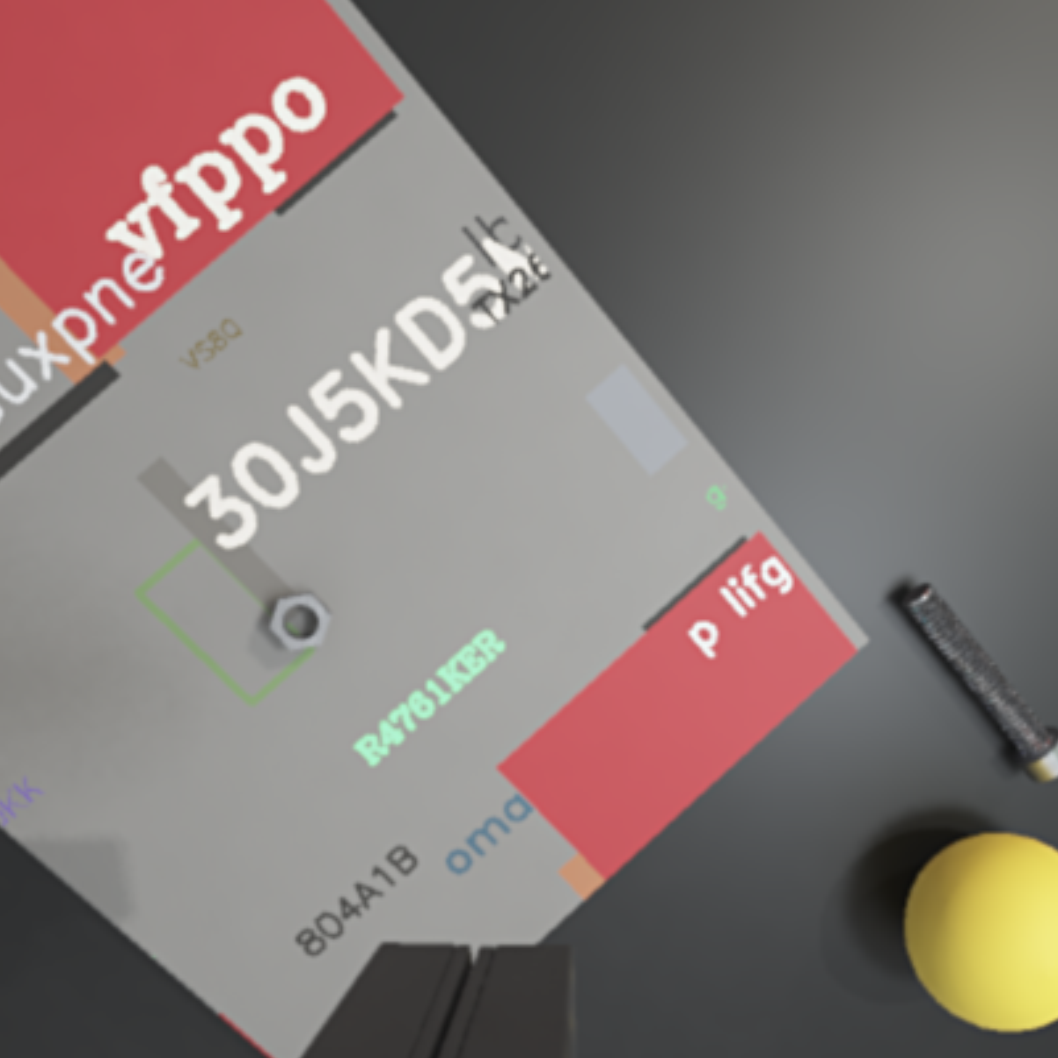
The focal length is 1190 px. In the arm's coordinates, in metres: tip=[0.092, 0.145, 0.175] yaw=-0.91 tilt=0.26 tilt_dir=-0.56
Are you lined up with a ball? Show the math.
Ball: at (1003, 932)
Where the gripper would land: (445, 739)
Error right in the image ~ 0.111 m
Error up in the image ~ -0.042 m
Image right, in the arm's axes = (cos(yaw), sin(yaw)) = (cos(-0.91), sin(-0.91)) = (0.614, -0.790)
Image up, in the arm's axes = (-sin(yaw), cos(yaw)) = (0.790, 0.614)
Move = error right * image right + error up * image up = 0.111 * (0.614, -0.790) + (-0.042) * (0.790, 0.614) = (0.035, -0.113) m
Goal = tip + move = (0.092, 0.145) + (0.035, -0.113) = (0.127, 0.032) m
Length of the move = sqrt(0.035**2 + (-0.113)**2) = 0.118 m
Lined up (within 0.02 m)? 0.118 >= 0.02, so no
